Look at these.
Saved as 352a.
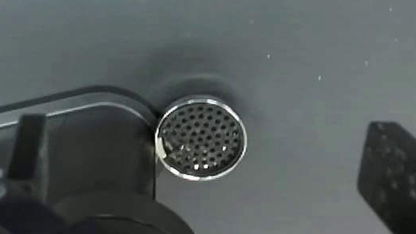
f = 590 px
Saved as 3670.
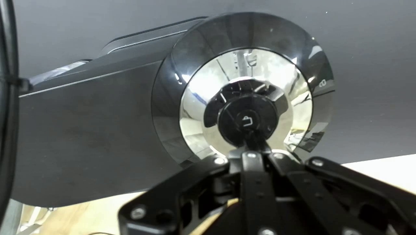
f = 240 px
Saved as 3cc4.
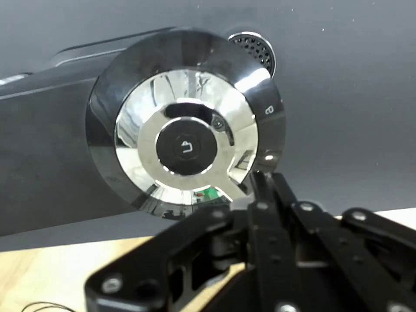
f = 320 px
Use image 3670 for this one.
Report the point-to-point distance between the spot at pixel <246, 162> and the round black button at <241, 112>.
~4.9 cm

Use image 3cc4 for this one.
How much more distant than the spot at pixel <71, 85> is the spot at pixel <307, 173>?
37.0 cm.

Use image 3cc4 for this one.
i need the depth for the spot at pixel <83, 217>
The depth is 24.6 cm.

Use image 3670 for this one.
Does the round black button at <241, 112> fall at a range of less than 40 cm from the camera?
yes

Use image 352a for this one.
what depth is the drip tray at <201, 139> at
Its depth is about 59.3 cm.

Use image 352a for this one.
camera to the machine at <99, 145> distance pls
It's about 53.6 cm away.

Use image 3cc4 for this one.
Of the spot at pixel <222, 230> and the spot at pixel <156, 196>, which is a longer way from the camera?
The more distant is the spot at pixel <156, 196>.

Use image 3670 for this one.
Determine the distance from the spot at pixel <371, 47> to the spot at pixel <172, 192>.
About 51.6 cm apart.

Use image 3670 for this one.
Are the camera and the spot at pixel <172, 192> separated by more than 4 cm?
yes

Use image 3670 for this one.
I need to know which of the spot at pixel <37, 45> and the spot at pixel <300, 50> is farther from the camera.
the spot at pixel <37, 45>

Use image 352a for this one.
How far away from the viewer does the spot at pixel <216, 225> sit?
68.8 cm or so.

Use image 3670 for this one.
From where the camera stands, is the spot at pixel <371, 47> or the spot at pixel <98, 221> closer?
The spot at pixel <371, 47> is the nearer one.

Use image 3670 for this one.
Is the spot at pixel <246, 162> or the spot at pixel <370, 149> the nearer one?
The spot at pixel <246, 162>.

